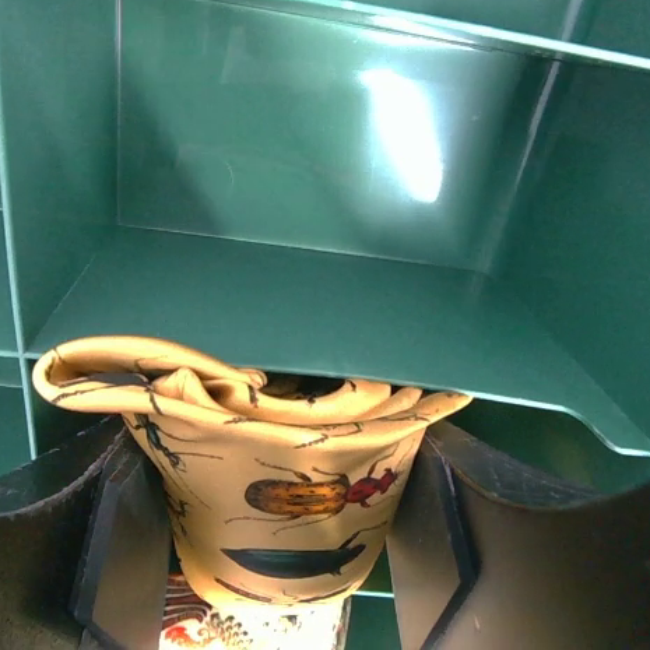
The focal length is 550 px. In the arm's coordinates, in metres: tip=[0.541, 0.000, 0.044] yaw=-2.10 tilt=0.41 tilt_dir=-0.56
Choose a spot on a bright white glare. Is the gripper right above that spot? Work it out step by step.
Bright white glare: pixel (400, 104)
Spot straight below the gripper: (279, 384)
Gap right in the picture ≈ 0.030 m
Gap up in the picture ≈ 0.069 m
Picture right, in the arm's axes = (cos(yaw), sin(yaw)) = (cos(-2.10), sin(-2.10)) = (-0.505, -0.863)
Picture up, in the arm's axes = (-sin(yaw), cos(yaw)) = (0.863, -0.505)
Move = gap right × picture right + gap up × picture up = 0.030 × (-0.505, -0.863) + 0.069 × (0.863, -0.505) = (0.044, -0.061) m
Target = tip + move = (0.541, 0.000) + (0.044, -0.061) = (0.585, -0.061) m
Distance to move = √(0.044² + (-0.061)²) = 0.075 m
Lined up (within 0.02 m)? 0.075 ≥ 0.02, so no
